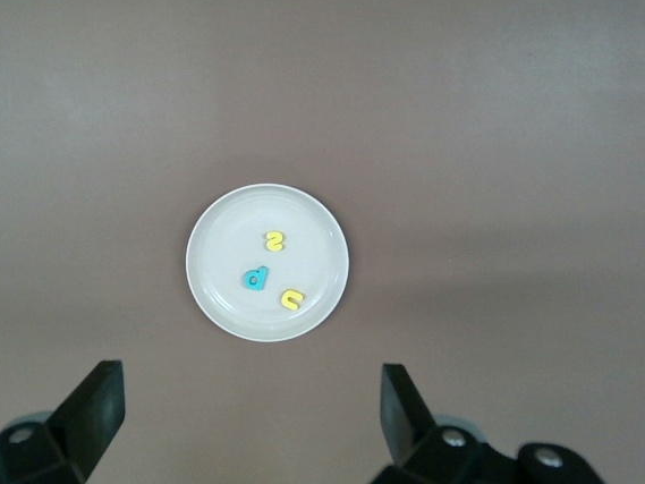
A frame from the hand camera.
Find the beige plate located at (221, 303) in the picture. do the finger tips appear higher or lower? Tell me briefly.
The finger tips are lower in the picture.

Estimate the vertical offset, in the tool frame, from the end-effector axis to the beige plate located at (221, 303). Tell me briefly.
It's 9.8 cm down in the gripper's frame.

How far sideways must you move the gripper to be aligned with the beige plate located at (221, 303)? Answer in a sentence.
The TCP must translate sideways to align with the beige plate located at (221, 303), by 6.6 cm to the left.

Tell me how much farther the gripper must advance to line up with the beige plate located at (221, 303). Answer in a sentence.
The fingertips would come level with the beige plate located at (221, 303) after a forward move of 38.3 cm.

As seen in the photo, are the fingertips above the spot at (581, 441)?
Yes.

